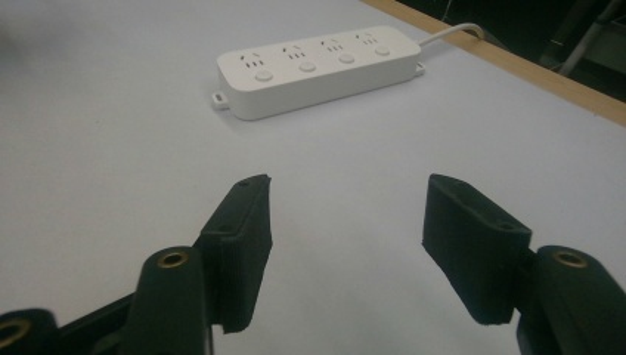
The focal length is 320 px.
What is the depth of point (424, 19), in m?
0.494
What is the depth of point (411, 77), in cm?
34.6
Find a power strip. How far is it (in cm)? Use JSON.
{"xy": [285, 77], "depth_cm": 27.9}
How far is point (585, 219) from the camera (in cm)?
24.0
